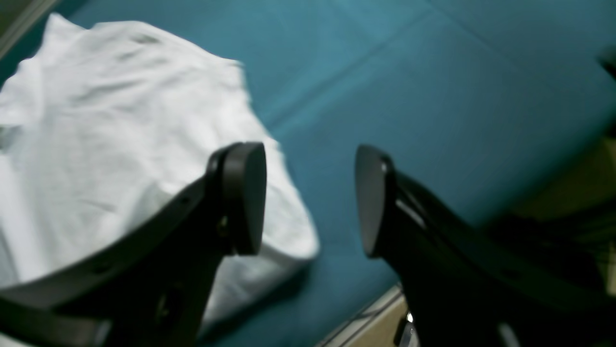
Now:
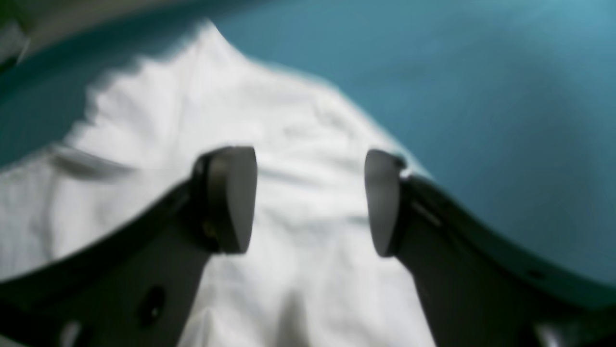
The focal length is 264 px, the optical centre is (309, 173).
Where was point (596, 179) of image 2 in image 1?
[323, 25]
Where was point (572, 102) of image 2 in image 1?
out of view
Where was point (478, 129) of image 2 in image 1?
[261, 24]
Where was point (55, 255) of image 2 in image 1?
out of view
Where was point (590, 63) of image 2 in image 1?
out of view
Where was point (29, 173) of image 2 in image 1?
out of view
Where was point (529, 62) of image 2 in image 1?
out of view
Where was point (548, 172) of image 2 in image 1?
[299, 32]
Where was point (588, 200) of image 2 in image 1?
[319, 38]
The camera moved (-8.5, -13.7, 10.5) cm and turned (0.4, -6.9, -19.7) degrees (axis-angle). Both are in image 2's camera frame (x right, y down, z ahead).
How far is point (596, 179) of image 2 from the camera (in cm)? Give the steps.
Match in image 1: (323, 25)
Lens distortion: too large to triangulate
Estimated depth ≈ 16.5 cm
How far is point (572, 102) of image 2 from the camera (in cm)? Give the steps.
Match in image 1: out of view, so can't triangulate
Estimated depth ≈ 19.3 cm
